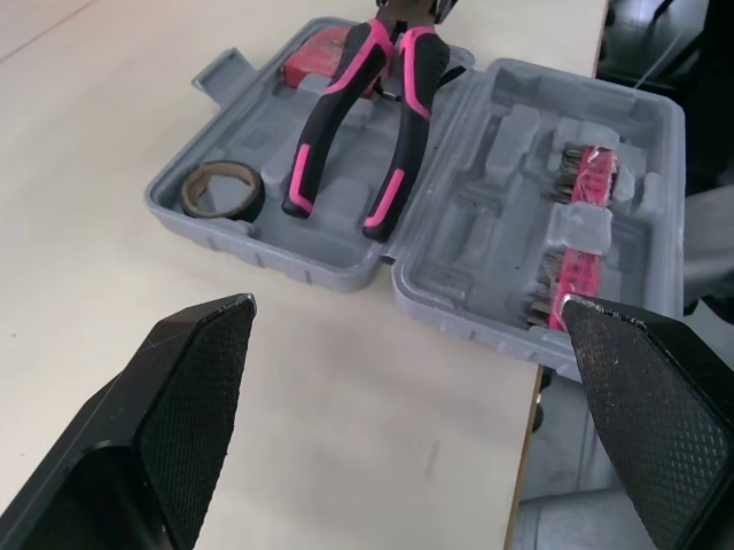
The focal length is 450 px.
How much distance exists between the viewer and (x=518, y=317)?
0.658 ft

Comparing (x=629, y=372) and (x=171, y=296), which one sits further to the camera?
(x=171, y=296)

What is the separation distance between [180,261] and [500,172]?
0.554 ft

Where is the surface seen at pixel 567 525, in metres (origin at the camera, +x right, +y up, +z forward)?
(0.133, -0.169, 0.298)

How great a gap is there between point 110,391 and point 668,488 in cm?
8.2

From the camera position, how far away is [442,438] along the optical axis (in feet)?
0.572

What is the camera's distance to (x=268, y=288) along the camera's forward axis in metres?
0.208

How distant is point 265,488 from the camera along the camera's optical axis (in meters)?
0.161

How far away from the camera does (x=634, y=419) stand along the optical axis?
7.4 centimetres

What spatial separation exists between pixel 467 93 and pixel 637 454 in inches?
9.47

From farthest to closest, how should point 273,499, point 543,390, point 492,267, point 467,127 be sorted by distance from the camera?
point 467,127 > point 492,267 > point 543,390 > point 273,499

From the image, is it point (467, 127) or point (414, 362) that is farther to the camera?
point (467, 127)

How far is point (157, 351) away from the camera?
2.71 inches

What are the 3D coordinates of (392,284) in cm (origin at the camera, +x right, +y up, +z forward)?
(1.1, -0.5, 21.2)

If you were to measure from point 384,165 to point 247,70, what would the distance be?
10.5 cm

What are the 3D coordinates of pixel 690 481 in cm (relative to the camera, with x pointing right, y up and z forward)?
(4.4, -2.9, 6.1)

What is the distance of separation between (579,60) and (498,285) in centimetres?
22.3

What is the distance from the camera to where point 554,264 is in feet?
0.684

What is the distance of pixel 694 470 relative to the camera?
61 millimetres

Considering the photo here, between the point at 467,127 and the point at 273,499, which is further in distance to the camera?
the point at 467,127

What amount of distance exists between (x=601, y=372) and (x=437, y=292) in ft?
0.345

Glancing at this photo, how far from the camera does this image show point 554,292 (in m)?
0.197

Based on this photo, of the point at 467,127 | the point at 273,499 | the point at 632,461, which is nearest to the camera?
the point at 632,461
